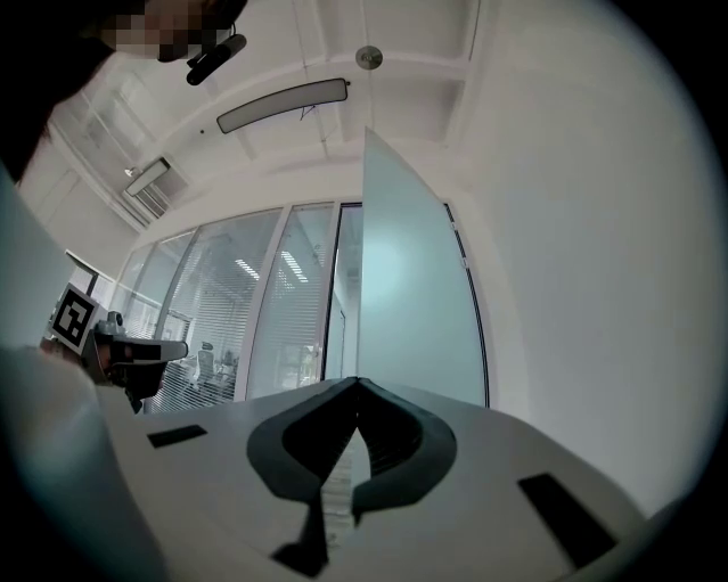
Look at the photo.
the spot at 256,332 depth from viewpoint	0.932 meters.
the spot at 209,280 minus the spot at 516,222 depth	0.277 meters.
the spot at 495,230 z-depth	1.072 meters.
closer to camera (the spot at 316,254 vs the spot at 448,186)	The spot at 316,254.
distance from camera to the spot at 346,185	1.429 meters.
